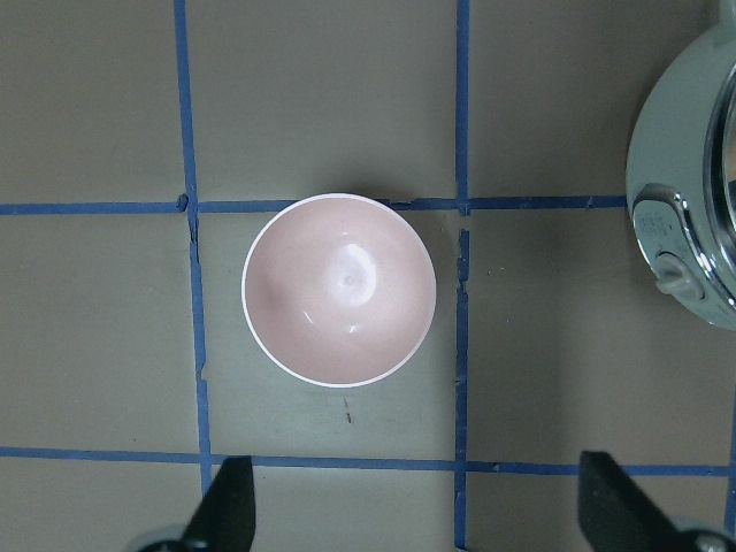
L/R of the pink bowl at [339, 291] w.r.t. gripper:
left
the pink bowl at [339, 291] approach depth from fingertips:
310 millimeters
